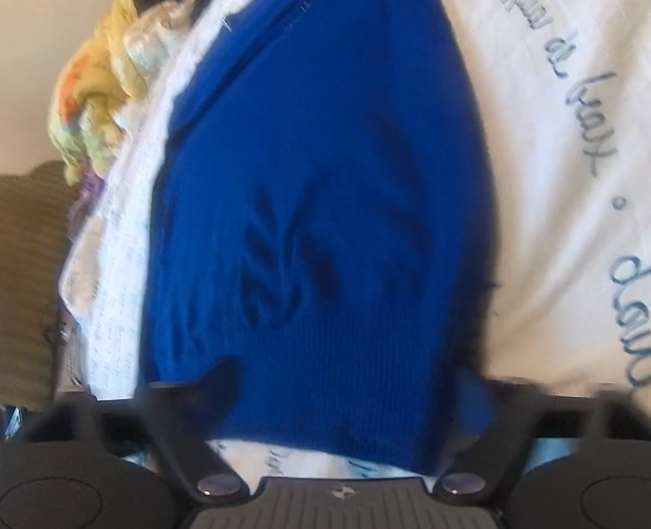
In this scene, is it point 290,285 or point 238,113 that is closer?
point 290,285

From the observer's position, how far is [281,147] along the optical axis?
291 mm

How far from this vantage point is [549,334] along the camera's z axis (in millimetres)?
129

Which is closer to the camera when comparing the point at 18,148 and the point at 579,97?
the point at 579,97

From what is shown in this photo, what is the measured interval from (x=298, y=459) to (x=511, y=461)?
170 millimetres

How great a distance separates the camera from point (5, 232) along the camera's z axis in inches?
55.94

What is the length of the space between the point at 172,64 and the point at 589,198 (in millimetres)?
903

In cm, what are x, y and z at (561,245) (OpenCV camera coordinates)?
(8.3, -0.7, 13.0)

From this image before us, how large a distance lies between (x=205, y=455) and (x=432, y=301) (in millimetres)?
123

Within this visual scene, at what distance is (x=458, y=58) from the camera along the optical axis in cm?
18.6

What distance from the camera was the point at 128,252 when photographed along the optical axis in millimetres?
608

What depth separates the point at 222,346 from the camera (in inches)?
11.52

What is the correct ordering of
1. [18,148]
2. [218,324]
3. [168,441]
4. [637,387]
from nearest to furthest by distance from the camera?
[168,441] → [637,387] → [218,324] → [18,148]

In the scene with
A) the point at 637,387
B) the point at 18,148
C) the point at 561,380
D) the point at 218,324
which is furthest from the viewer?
the point at 18,148

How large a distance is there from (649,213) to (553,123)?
0.054m

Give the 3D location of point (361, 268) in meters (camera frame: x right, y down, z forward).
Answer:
(0.018, 0.002, 0.205)

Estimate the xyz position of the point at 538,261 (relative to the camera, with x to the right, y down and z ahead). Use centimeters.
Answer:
(7.7, -0.1, 13.6)

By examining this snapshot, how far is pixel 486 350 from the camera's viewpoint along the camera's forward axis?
0.148m

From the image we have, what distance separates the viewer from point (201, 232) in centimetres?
36.4

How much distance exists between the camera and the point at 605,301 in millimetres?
114

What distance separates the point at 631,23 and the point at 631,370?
133mm

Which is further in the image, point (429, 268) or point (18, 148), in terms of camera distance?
point (18, 148)
